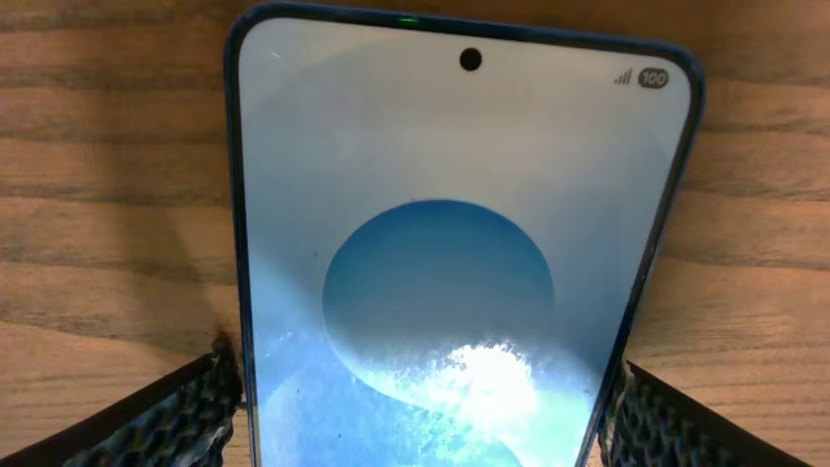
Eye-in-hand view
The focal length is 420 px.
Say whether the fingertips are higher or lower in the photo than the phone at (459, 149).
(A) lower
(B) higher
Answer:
A
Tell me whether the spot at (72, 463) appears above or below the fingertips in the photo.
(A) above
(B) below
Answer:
B
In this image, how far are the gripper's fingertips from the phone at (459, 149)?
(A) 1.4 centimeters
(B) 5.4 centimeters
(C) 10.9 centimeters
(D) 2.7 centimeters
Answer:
B
